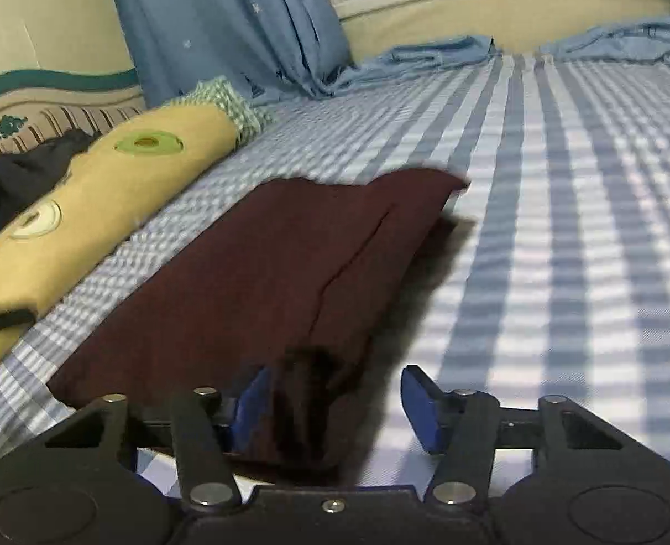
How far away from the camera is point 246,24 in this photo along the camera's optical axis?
3.911ft

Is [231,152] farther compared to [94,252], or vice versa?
[231,152]

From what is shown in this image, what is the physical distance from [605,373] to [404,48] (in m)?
1.21

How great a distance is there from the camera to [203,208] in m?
0.64

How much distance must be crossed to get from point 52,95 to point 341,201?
1355 mm

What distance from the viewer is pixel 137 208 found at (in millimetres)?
667

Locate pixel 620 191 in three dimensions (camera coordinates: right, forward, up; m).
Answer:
(0.266, 0.313, 0.076)

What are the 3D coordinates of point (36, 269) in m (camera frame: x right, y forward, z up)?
(-0.446, 0.500, 0.006)

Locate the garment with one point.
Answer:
(273, 270)

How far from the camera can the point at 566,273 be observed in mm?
258

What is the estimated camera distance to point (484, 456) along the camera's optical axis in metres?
0.07

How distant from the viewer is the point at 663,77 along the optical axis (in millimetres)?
573

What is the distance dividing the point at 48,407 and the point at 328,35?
1202 mm

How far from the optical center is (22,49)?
97.0cm

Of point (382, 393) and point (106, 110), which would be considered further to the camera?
point (106, 110)

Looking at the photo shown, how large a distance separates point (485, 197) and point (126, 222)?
0.57m

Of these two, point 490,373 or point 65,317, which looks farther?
point 65,317

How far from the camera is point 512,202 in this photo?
35.6cm
